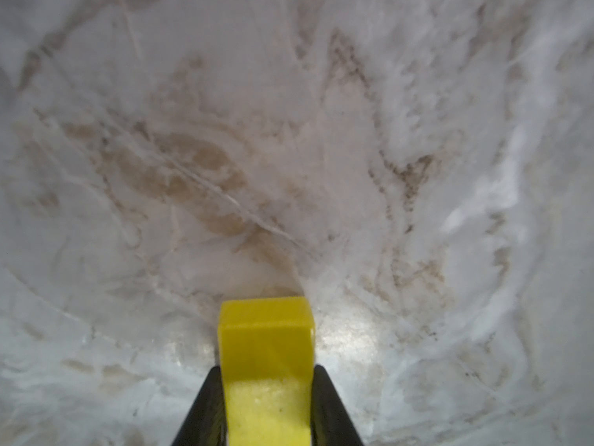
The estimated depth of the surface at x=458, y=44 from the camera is 75 millimetres.
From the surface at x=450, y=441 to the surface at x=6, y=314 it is 181 millimetres.
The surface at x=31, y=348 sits 80 millimetres from the camera.
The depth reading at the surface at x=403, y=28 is 72 millimetres.
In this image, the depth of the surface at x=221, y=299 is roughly 86 millimetres.
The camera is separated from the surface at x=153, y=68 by 64 millimetres.
